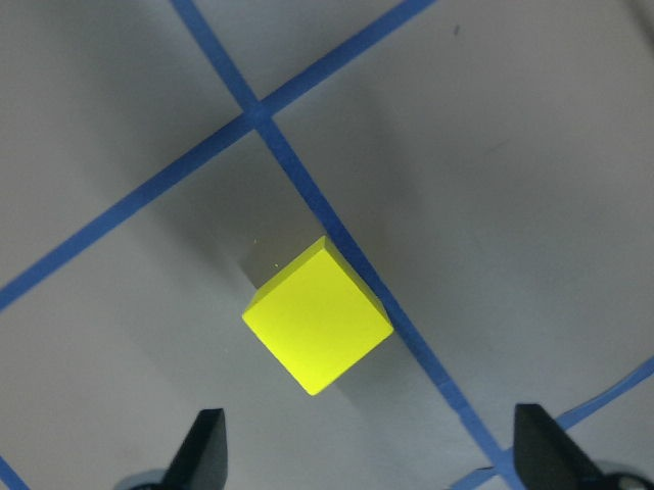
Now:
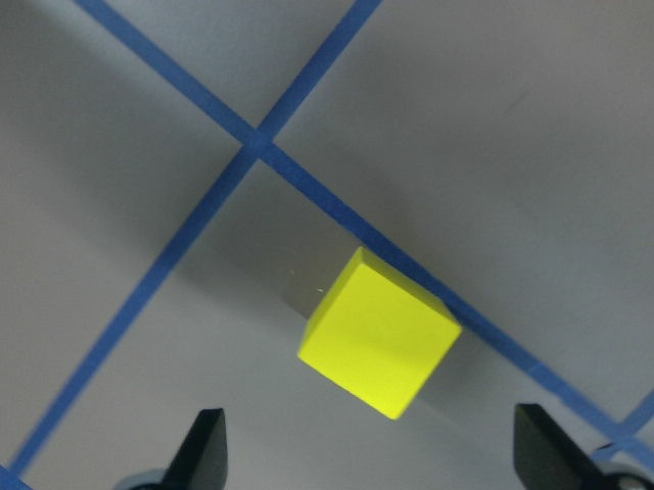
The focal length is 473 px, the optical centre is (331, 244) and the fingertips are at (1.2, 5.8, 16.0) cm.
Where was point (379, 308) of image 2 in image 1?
[327, 293]
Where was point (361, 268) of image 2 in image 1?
[320, 254]
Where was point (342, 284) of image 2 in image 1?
[299, 264]
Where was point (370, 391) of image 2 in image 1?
[297, 365]
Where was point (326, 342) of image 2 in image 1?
[269, 311]
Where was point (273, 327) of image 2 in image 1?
[223, 286]
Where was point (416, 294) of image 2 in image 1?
[362, 290]
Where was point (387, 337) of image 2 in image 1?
[326, 321]
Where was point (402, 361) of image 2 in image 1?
[332, 346]
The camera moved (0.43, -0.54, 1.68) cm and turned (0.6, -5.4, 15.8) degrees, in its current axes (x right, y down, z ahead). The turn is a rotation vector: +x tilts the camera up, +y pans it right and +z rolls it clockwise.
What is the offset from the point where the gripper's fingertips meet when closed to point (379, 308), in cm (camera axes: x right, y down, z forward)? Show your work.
Same point in image 1: (327, 293)
Lens distortion: small
With the camera's turn undone = (327, 293) rotated by (-0.6, 5.4, -15.8) degrees = (385, 291)
Disparity in y = 291 - 308 = -17 px
Pixels from centre = 291 - 244 = 47 px
Depth = (focal length × move down - pixels from centre × move ahead) / disparity = (473 × (-0.54) - 47 × 1.68) / (-17) = (-255.42 - 78.96) / (-17) = -334.38 / (-17) = 19.7 cm
Right of the camera = (x - centre x) × depth / focal length = (379 - 331) × 19.7 / 473 = 2.0 cm
Down from the camera = (y - centre y) × depth / focal length = (308 - 244) × 19.7 / 473 = 2.7 cm
From the fingertips = (right, down, depth) - fingertips = (2.0, 2.7, 19.7) - (1.2, 5.8, 16.0) = (0.8, -3.1, 3.7) cm
Between the fingers? no
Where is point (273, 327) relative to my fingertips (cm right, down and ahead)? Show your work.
Same point in image 1: (223, 286)
Lens distortion: small
With the camera's turn undone = (223, 286) rotated by (-0.6, 5.4, -15.8) degrees = (284, 312)
Disparity in y = 312 - 327 = -15 px
Pixels from centre = 312 - 244 = 68 px
Depth = (focal length × move down - pixels from centre × move ahead) / disparity = (473 × (-0.54) - 68 × 1.68) / (-15) = (-255.42 - 114.24) / (-15) = -369.66 / (-15) = 24.6 cm
Right of the camera = (x - centre x) × depth / focal length = (273 - 331) × 24.6 / 473 = -3.0 cm
Down from the camera = (y - centre y) × depth / focal length = (327 - 244) × 24.6 / 473 = 4.3 cm
From the fingertips = (right, down, depth) - fingertips = (-3.0, 4.3, 24.6) - (1.2, 5.8, 16.0) = (-4.2, -1.5, 8.6) cm
Between the fingers? no
